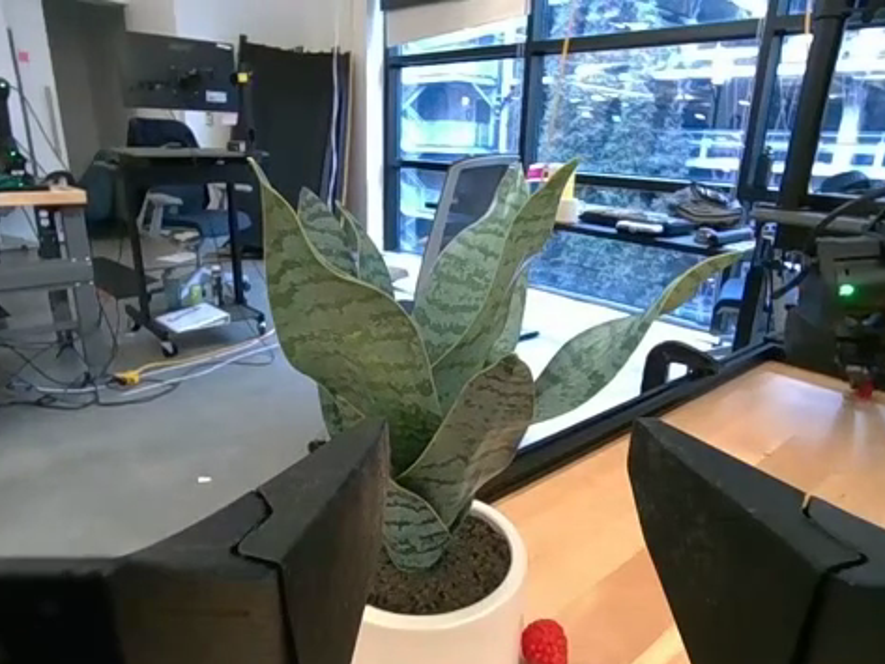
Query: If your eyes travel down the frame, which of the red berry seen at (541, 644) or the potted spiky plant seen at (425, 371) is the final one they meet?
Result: the red berry
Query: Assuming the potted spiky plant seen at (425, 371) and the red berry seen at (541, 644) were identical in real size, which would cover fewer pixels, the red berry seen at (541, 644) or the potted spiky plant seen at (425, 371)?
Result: the red berry
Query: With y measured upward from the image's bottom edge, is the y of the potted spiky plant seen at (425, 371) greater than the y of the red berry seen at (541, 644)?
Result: yes
